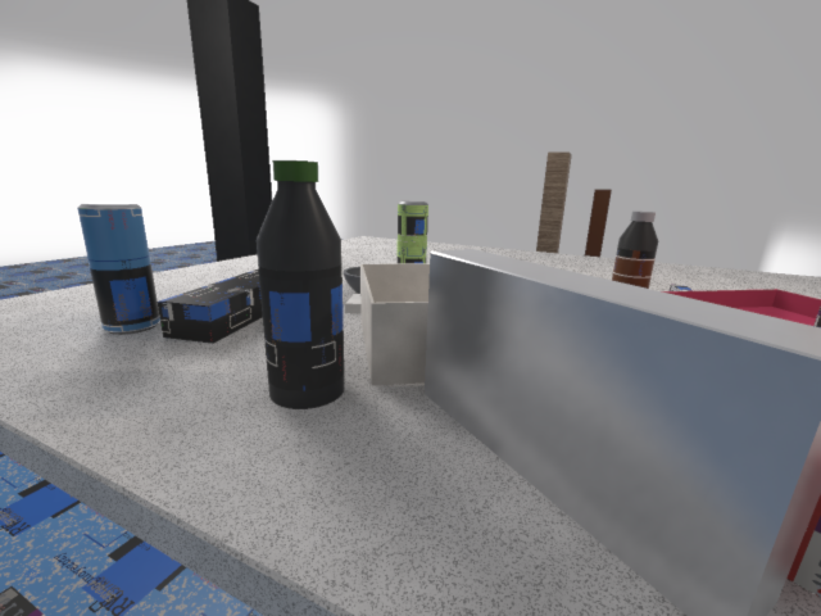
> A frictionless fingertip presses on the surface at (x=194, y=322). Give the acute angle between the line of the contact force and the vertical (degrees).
90 degrees.
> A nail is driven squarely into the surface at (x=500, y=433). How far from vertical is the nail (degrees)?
90 degrees.
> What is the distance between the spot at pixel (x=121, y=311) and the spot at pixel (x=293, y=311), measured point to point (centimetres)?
26.1 cm.
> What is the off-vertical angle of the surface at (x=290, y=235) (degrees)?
25 degrees.
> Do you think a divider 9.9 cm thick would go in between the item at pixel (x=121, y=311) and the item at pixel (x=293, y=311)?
Yes.
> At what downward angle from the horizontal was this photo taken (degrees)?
17 degrees.
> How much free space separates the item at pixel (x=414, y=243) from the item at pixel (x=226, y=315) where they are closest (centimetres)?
20.8 cm.
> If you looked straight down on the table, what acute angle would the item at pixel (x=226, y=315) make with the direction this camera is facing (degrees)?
12 degrees.
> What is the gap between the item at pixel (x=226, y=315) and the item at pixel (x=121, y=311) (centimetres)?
2.9 cm.
